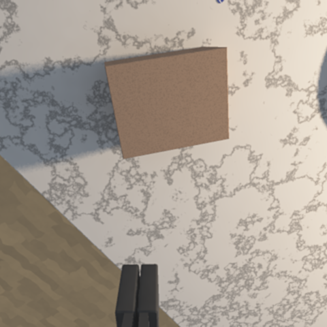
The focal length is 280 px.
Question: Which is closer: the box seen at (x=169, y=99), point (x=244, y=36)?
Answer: The box seen at (x=169, y=99).

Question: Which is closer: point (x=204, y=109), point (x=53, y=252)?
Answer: Point (x=204, y=109).

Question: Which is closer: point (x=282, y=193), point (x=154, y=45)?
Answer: Point (x=154, y=45).

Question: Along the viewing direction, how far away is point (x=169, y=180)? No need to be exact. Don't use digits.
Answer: Eighteen inches.

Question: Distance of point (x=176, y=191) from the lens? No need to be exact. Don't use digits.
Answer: Eighteen inches.

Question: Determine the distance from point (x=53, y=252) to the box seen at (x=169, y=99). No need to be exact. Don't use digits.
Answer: Forty-five inches.

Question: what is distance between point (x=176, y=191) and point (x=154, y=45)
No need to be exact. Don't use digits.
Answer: Nine inches.

